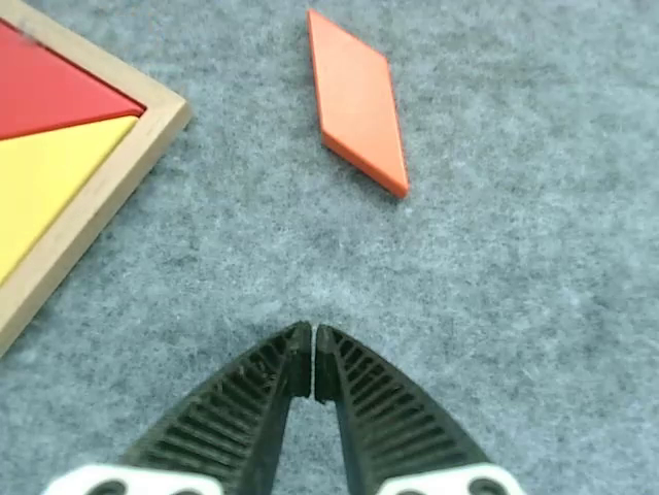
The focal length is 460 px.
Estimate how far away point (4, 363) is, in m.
0.144
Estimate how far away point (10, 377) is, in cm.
14.3
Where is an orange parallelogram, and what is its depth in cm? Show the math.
Position in the image: (357, 100)
Opposite edges: (317, 110), (393, 96)
Span in the image = √((393 − 317)² + (110 − 96)²) = 77 px
True span ≈ 2.6 cm
Distance = focal length × true span / span in the image = 460 × 2.6 / 77 = 15.5 cm
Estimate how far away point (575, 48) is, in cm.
16.9
